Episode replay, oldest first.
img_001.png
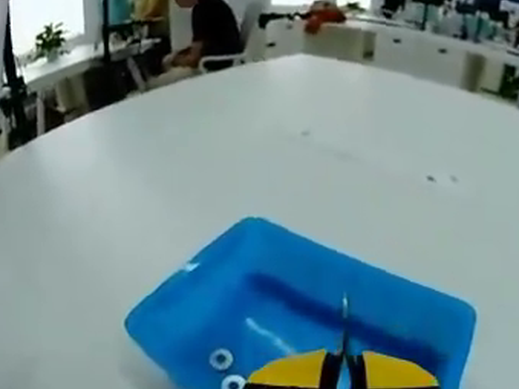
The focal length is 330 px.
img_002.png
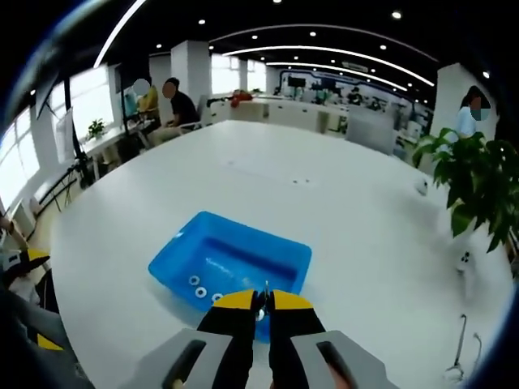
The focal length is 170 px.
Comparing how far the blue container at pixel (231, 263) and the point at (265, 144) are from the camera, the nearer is the blue container at pixel (231, 263).
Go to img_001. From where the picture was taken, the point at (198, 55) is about 1.8 m away.
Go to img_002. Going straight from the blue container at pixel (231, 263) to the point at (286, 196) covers 0.2 m.
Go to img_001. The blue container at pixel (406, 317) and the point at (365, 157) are 0.3 m apart.
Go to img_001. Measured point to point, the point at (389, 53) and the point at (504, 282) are 2.6 m apart.
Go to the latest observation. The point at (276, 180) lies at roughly 0.4 m from the camera.
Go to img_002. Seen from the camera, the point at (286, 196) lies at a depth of 0.4 m.
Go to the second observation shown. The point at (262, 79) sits 5.0 m from the camera.
